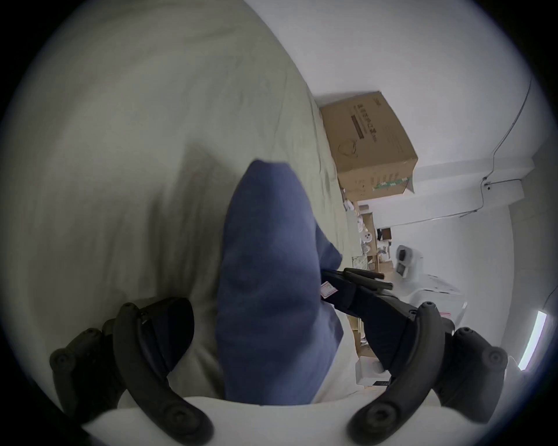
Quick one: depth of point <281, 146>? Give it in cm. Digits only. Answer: 21.5
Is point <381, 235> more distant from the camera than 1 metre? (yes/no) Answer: yes
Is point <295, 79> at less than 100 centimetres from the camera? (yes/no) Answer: yes
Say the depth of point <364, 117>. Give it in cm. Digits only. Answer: 81.9
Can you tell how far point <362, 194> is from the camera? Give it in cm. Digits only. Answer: 111.2
